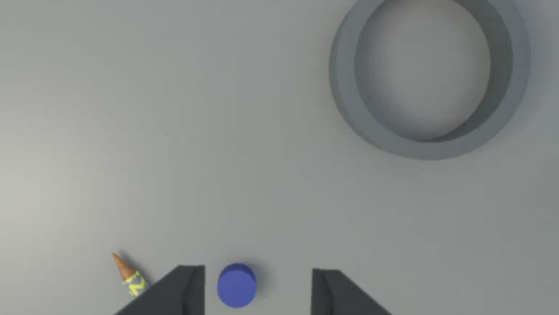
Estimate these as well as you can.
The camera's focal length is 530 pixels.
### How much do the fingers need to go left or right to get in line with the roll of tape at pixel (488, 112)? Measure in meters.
right 0.112 meters

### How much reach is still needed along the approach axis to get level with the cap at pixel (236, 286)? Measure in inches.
5.5 inches

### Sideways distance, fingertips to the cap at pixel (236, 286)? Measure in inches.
left 0.5 inches

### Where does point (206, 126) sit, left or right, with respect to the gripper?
left

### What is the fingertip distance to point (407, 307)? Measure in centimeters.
18.6 centimeters

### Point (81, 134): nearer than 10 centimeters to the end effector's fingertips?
no

